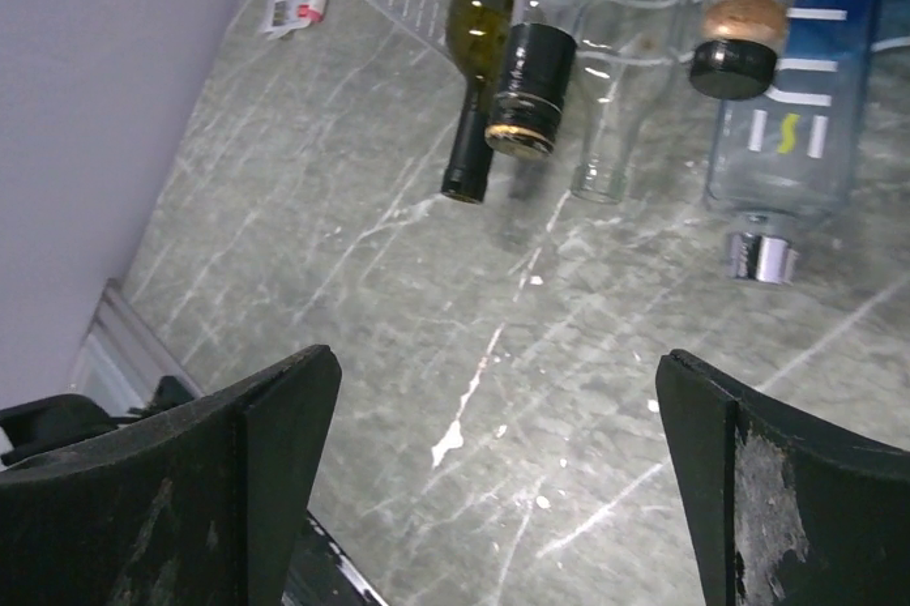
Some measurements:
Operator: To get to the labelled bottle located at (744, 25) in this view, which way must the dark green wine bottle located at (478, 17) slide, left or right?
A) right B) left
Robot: A
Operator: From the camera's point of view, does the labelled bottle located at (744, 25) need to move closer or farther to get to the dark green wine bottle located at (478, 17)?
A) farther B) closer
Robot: A
